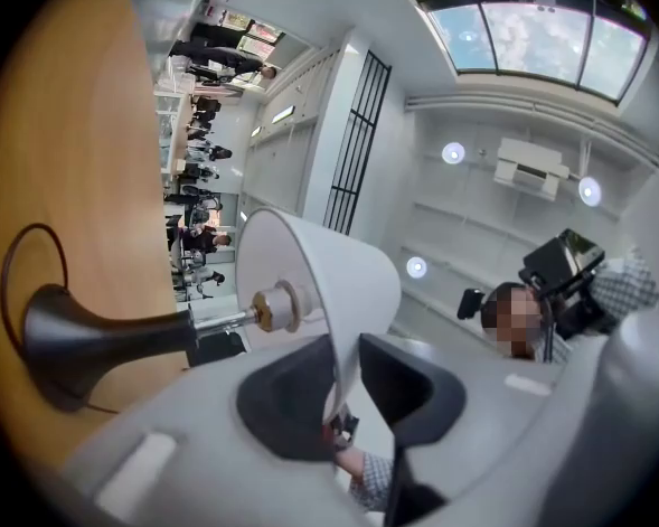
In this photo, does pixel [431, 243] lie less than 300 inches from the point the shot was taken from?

yes

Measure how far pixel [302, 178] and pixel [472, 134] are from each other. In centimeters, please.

461.0 centimeters

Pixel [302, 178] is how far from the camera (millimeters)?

2934 millimeters

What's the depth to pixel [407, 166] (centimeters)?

407.7 centimeters

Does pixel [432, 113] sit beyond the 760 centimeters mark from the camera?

no

